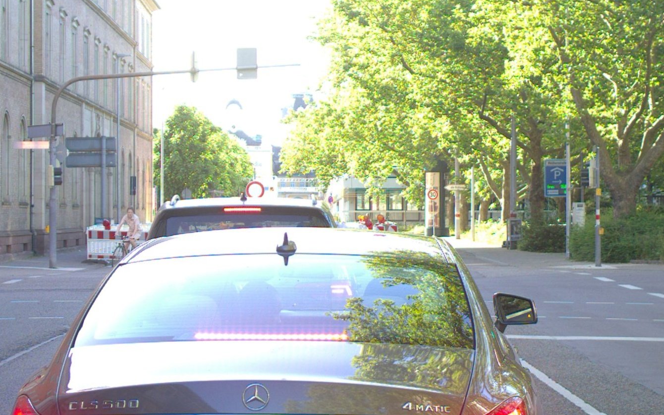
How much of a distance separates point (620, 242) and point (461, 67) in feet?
52.9

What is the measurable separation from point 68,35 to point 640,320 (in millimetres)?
38415

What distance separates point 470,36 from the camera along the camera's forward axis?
65073 millimetres

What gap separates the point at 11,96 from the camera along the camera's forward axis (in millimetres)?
50090

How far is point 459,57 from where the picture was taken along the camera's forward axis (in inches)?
2613

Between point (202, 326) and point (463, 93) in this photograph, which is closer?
point (202, 326)

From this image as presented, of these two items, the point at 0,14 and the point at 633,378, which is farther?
the point at 0,14

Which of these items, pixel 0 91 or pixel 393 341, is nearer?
pixel 393 341

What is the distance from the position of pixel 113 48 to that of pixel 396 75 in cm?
1223

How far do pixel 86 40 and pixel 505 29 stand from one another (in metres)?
16.7

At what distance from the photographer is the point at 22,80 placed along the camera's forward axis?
51.9 meters

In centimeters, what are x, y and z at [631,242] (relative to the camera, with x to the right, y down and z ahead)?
(902, 106, 5111)

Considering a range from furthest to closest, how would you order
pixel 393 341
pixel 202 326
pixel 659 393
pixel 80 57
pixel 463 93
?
1. pixel 463 93
2. pixel 80 57
3. pixel 659 393
4. pixel 202 326
5. pixel 393 341

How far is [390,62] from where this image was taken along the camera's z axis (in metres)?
71.8

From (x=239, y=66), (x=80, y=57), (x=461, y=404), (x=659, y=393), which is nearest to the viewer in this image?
(x=461, y=404)

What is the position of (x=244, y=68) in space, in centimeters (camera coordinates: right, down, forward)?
(-246, -389, 4793)

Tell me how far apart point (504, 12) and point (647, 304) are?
29385 millimetres

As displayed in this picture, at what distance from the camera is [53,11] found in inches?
2233

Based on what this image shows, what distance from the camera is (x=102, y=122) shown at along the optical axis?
68.5 meters

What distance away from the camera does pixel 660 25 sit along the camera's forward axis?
4662 cm

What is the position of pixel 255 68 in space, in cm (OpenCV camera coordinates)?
(-217, -390, 4804)

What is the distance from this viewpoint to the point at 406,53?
70.9 meters

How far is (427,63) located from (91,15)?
15063mm
